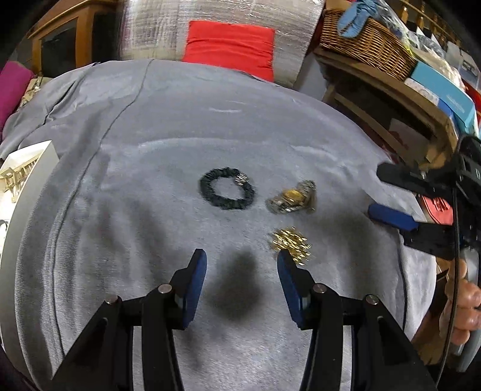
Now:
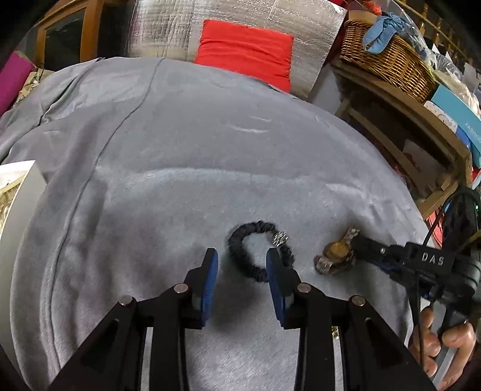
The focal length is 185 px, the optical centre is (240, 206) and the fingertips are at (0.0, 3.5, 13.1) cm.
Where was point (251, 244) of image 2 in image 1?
[219, 184]
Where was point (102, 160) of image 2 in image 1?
[105, 140]
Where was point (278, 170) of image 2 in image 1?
[248, 137]
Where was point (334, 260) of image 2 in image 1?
[286, 201]
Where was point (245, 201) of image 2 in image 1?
[217, 157]
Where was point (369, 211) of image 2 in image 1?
[339, 170]
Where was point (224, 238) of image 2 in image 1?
[197, 181]
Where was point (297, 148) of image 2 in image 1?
[269, 122]
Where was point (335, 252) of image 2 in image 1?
[288, 196]
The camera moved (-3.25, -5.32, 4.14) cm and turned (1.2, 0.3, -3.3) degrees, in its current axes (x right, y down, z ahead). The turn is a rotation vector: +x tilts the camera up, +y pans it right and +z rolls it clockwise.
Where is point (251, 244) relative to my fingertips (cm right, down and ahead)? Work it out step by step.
In image 1: (219, 184)
Lens distortion: small
Without the rotation = (219, 184) rotated by (-1.2, -0.3, 3.3) degrees = (219, 187)
Shift in y = 187 − 244 = -57 px
Pixels from centre = 187 − 206 = -19 px
Depth = (focal length × move down − pixels from centre × move ahead) / shift = (185 × (-5.32) − (-19) × 4.14) / (-57) = (-984.2 − (-78.66)) / (-57) = -905.54 / (-57) = 15.9 cm
Right of the camera = (x − centre x) × depth / focal length = (251 − 240) × 15.9 / 185 = 0.9 cm
Down from the camera = (y − centre y) × depth / focal length = (244 − 206) × 15.9 / 185 = 3.3 cm
Offset = (right, down, depth) − fingertips = (0.9, 3.3, 15.9) − (0.0, 3.5, 13.1) = (0.9, -0.2, 2.8) cm
Between the fingers? no
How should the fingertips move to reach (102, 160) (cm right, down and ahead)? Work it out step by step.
In image 1: (105, 140)
Lens distortion: too large to triangulate
Depth ≈ 18.1 cm
Right of the camera ≈ -17.4 cm
Down from the camera ≈ -5.8 cm
Offset = (right, down, depth) − fingertips = (-17.4, -5.8, 18.1) − (0.0, 3.5, 13.1) = (-17.4, -9.3, 5.0) cm
Between the fingers? no
